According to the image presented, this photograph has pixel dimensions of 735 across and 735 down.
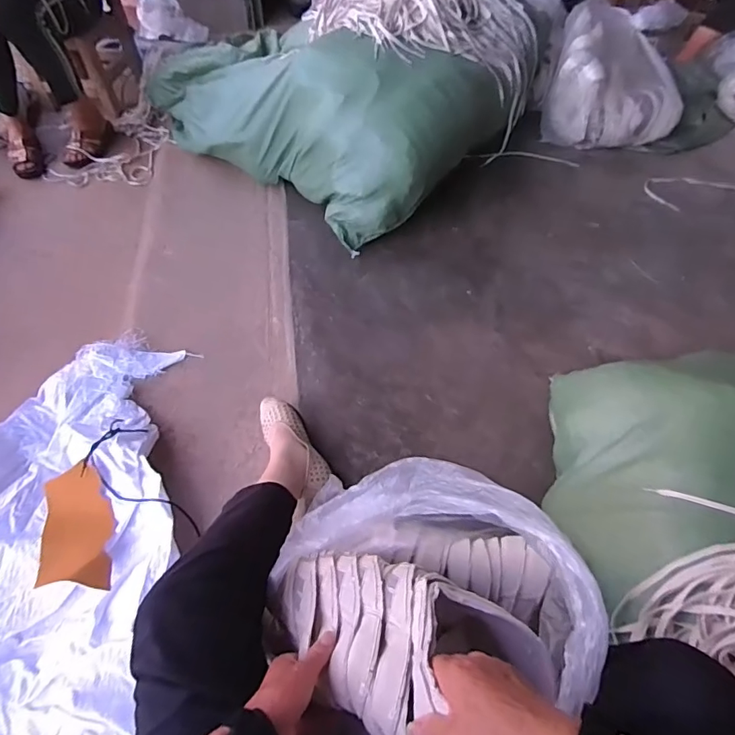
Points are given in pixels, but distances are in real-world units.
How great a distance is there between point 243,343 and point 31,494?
0.514 metres

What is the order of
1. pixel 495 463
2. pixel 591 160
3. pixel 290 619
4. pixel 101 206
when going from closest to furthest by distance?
1. pixel 290 619
2. pixel 495 463
3. pixel 101 206
4. pixel 591 160

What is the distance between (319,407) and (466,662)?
27.56 inches

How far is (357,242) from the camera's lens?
1.316 m

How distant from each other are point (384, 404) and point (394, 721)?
0.653 meters

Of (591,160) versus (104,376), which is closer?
(104,376)

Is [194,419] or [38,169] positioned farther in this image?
[38,169]

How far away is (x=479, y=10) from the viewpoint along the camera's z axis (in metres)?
1.321

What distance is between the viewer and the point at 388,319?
4.031 feet

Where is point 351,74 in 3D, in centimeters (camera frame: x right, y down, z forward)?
(-3.9, -68.8, 114.8)

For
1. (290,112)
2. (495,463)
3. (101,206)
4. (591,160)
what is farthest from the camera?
(591,160)

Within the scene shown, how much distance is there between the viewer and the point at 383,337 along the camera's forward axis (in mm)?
1188

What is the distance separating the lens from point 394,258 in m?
1.362

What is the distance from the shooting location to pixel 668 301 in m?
1.318

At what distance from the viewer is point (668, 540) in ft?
2.023

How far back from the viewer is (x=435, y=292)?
1.295m

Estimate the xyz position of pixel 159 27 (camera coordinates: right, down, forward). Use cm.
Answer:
(-88.0, -144.3, 207.5)

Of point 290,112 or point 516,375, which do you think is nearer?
point 516,375

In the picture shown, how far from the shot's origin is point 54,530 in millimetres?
847

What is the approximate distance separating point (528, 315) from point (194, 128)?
3.517ft

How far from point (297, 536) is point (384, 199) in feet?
2.811

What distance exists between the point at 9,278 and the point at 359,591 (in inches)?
50.29

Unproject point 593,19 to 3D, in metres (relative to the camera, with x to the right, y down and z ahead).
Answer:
(0.727, -1.119, 1.576)
